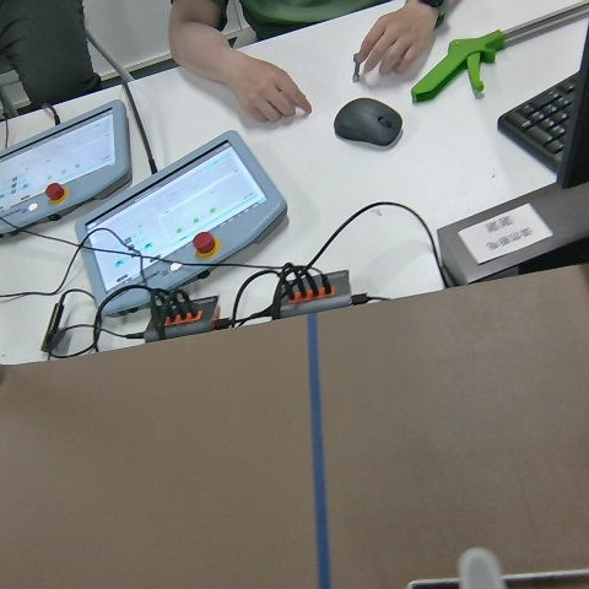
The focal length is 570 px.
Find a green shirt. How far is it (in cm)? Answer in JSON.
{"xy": [264, 19], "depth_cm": 114.1}
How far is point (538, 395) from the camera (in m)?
0.457
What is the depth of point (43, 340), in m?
0.767
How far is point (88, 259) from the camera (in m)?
0.829
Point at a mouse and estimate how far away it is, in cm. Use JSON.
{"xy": [366, 119], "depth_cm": 80.7}
